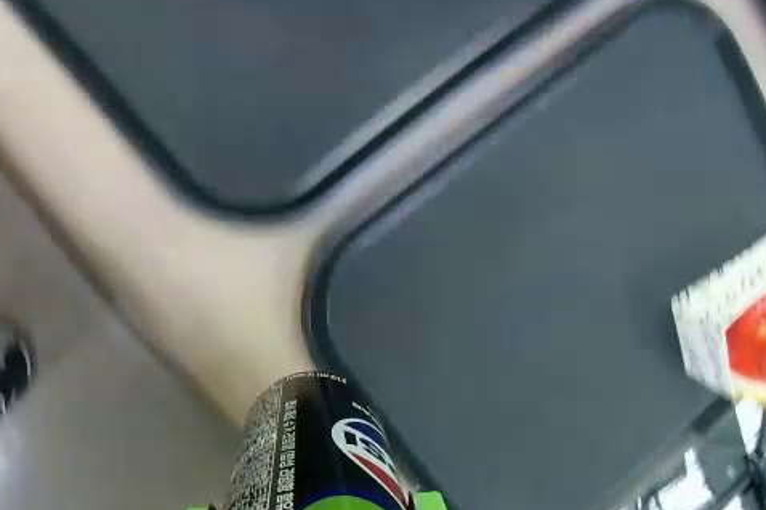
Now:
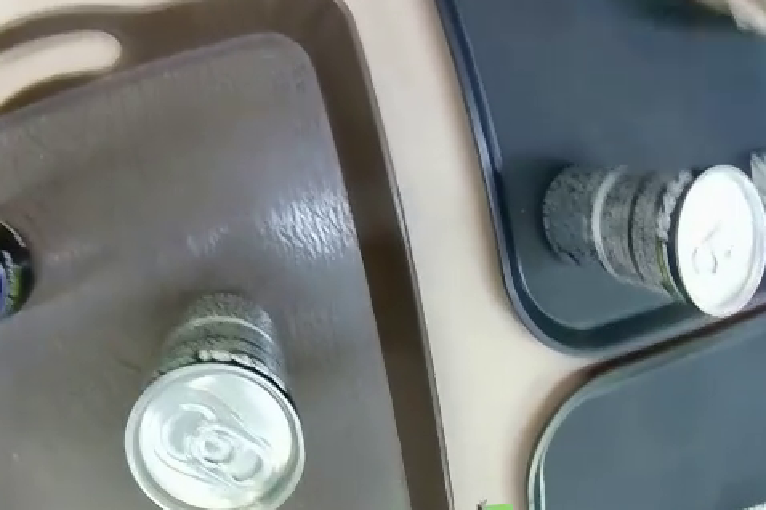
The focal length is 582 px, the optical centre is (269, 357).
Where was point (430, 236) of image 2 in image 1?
[101, 195]
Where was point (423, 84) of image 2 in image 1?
[36, 80]
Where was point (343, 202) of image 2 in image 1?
[20, 209]
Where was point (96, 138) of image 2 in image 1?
out of view
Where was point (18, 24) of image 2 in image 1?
out of view
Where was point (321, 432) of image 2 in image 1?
[104, 396]
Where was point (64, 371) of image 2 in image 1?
out of view
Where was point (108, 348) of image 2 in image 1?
out of view
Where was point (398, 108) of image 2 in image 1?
[26, 112]
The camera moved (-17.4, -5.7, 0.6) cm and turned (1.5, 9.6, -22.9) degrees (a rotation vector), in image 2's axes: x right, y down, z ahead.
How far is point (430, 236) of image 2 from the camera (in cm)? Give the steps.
Same point in image 1: (101, 195)
Lens distortion: too large to triangulate
Estimated depth ≈ 27.2 cm
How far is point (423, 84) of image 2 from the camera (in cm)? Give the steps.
Same point in image 1: (36, 80)
Lens distortion: too large to triangulate
Estimated depth ≈ 24.9 cm
